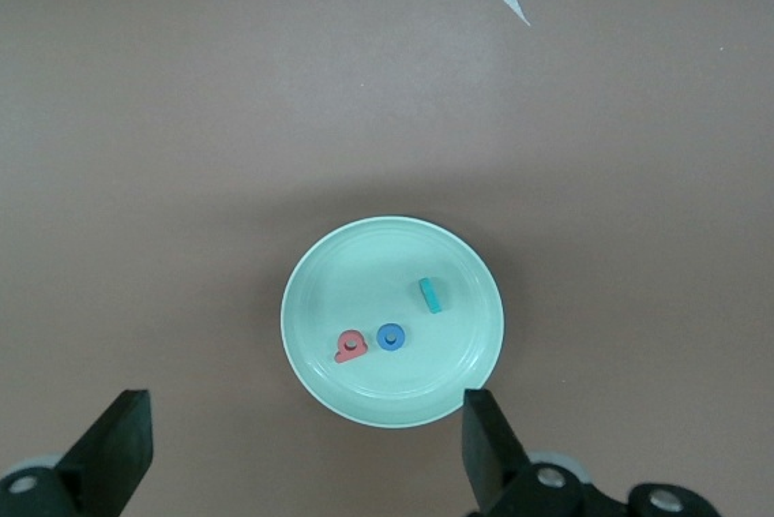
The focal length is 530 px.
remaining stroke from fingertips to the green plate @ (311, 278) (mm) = 318
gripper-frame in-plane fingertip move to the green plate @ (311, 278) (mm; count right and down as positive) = (-19, 37)
